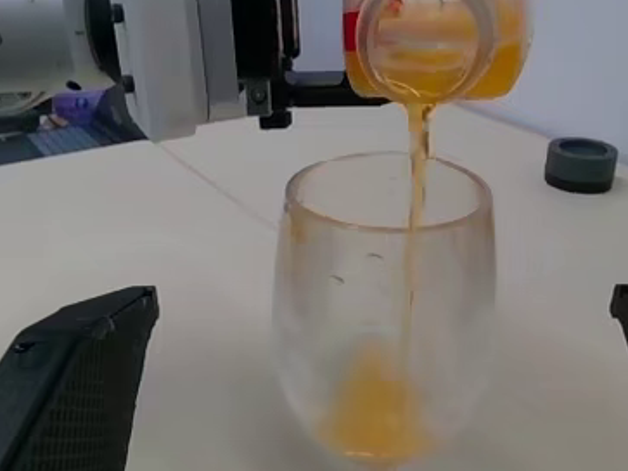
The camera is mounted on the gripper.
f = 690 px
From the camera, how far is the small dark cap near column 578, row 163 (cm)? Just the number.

57.7

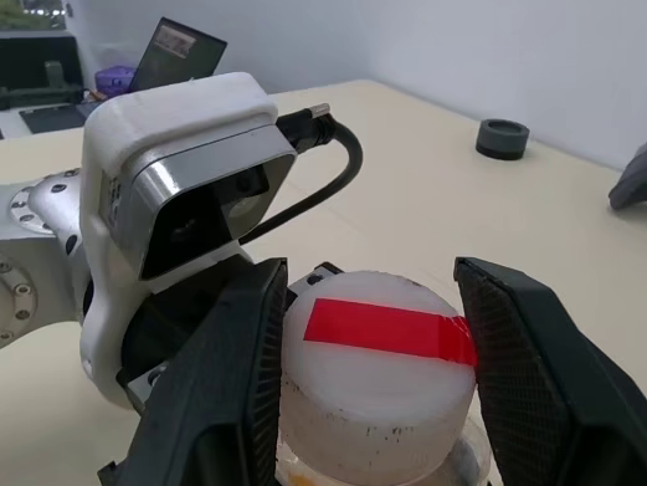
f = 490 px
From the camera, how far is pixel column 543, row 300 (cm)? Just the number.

7.8

